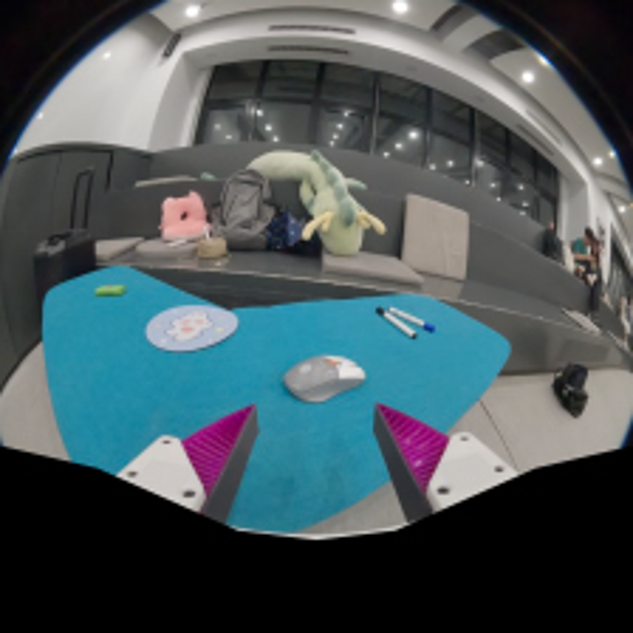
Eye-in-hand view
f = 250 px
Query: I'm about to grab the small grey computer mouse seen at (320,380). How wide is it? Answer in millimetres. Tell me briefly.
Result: The small grey computer mouse seen at (320,380) has a width of 60 mm.
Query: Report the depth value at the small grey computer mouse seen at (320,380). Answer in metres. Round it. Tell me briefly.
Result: The small grey computer mouse seen at (320,380) lies at roughly 0.33 m from the camera.
